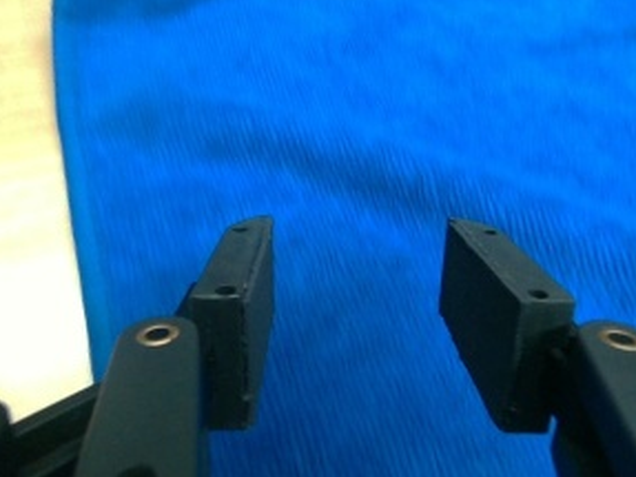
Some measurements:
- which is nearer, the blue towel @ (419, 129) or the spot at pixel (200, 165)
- the spot at pixel (200, 165)
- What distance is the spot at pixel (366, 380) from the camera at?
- approx. 5.0 in
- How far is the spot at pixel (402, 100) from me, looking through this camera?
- approx. 7.1 in
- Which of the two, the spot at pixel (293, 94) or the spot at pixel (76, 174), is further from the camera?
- the spot at pixel (293, 94)
